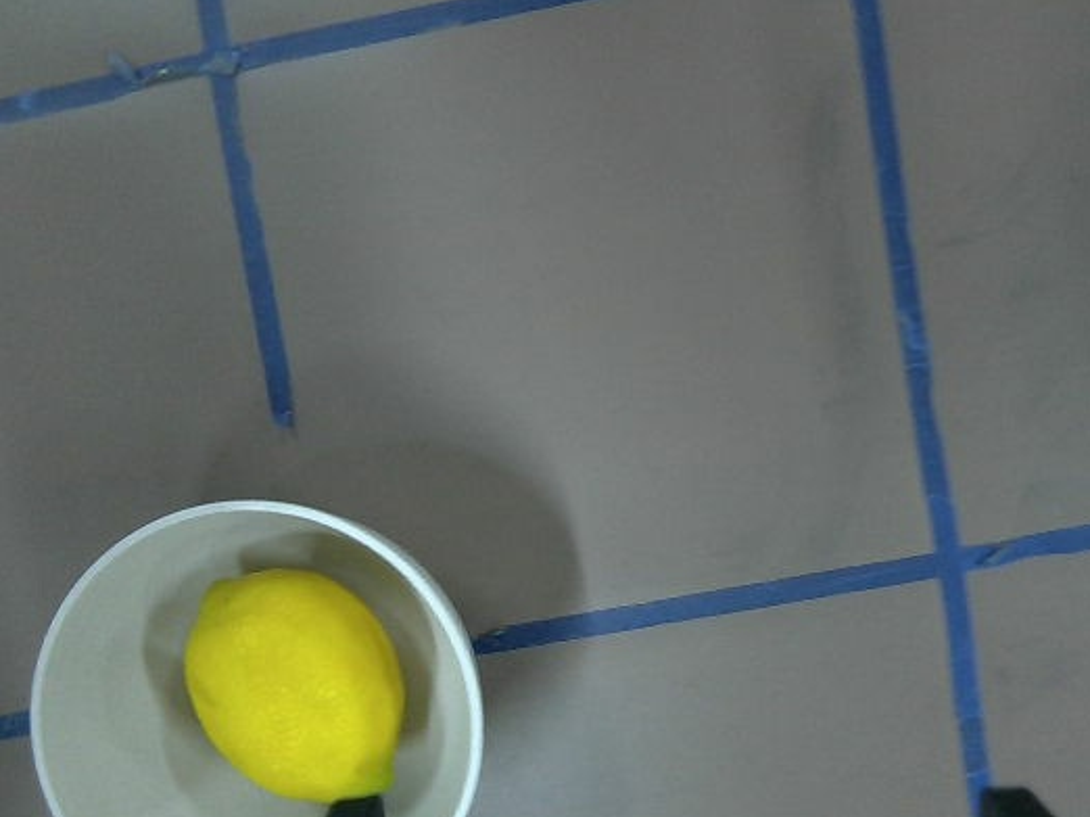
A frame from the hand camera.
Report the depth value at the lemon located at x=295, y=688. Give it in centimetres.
33.6
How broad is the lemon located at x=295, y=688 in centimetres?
8.0
